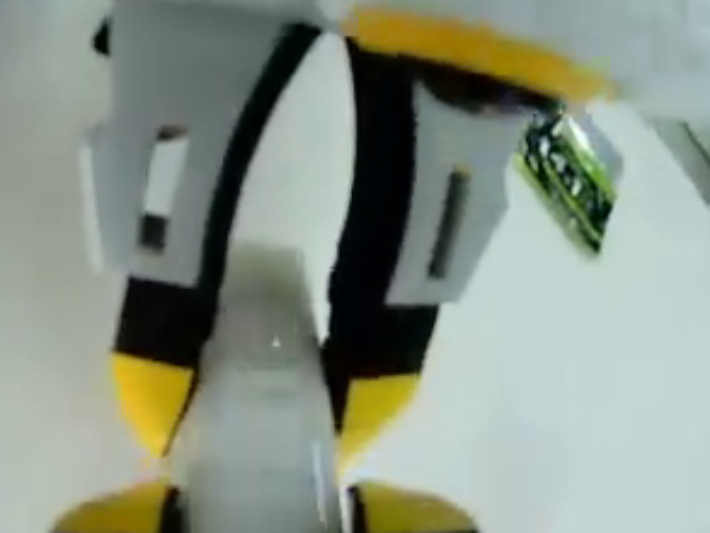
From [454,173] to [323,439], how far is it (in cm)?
6.6

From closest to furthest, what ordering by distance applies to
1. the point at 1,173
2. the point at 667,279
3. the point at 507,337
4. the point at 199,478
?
the point at 199,478 < the point at 1,173 < the point at 507,337 < the point at 667,279

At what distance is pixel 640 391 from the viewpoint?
1.058ft

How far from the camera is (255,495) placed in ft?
0.312

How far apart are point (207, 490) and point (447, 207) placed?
0.260ft

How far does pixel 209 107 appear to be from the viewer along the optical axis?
0.085 meters

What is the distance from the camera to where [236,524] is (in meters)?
0.089

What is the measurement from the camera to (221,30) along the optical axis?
0.078m

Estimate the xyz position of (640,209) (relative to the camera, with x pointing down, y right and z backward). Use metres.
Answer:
(-0.049, 0.260, -0.404)

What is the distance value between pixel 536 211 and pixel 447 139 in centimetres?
23.2

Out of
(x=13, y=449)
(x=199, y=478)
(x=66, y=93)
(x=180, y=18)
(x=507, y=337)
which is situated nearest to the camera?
(x=180, y=18)

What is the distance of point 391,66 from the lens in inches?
3.73

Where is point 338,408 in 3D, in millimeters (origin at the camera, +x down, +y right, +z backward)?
(38, -4, -133)

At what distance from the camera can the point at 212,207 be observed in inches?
3.77

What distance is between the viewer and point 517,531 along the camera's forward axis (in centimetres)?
22.8

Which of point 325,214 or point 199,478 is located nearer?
point 199,478

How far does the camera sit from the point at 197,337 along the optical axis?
110 mm

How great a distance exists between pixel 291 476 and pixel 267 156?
154 mm

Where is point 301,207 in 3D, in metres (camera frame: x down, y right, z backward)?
(-0.026, -0.023, -0.220)

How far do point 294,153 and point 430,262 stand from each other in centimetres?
12.9

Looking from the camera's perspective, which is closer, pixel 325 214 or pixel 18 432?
pixel 18 432

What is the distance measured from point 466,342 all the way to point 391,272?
0.145m

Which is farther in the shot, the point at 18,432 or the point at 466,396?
the point at 466,396
